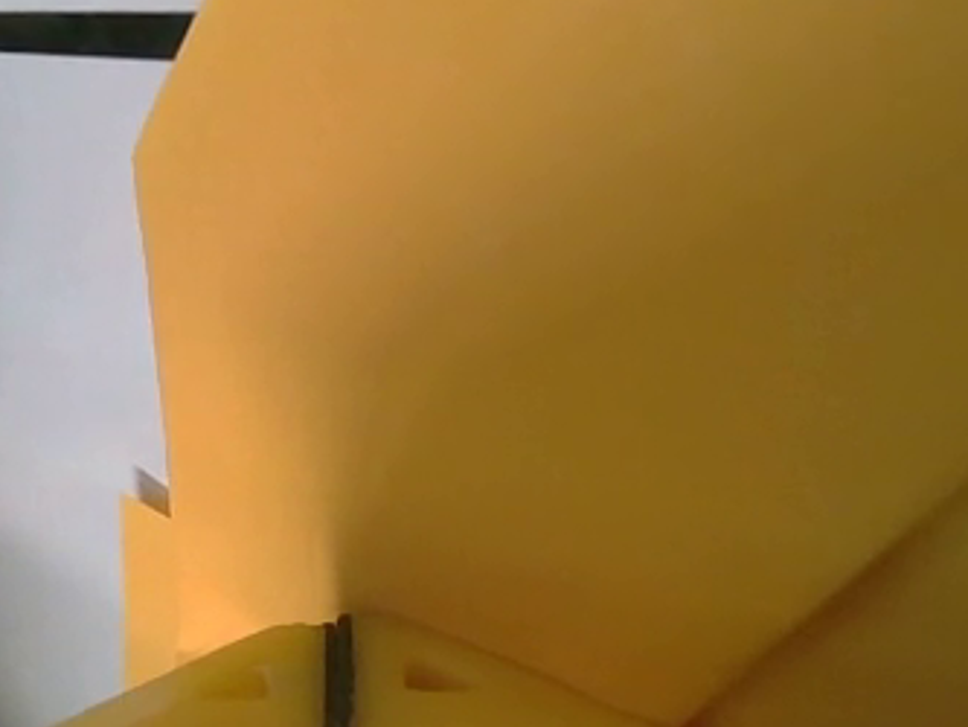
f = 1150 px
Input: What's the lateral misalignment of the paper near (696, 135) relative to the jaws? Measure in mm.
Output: right 18 millimeters
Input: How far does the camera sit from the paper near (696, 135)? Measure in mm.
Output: 62 millimeters
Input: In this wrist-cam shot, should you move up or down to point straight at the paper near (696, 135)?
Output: up
